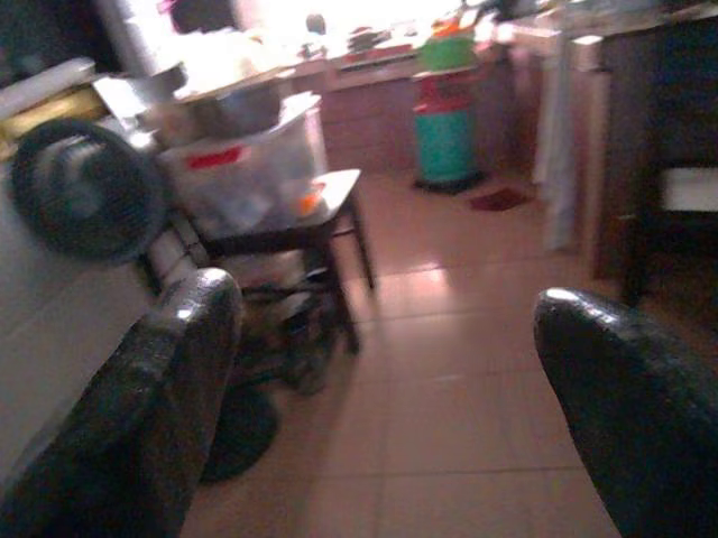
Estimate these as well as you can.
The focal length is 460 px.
> Estimate depth: the fan at (83, 191).
a: 785 mm
b: 1421 mm
a
> Say whether the surface at (163, 223) sits closer to the lens than the low dark table at (294, 237) does.
a: No
b: Yes
b
> Taking 40 mm as the threshold, is the surface at (644, 365) beyond it from the camera?
a: Yes
b: No
a
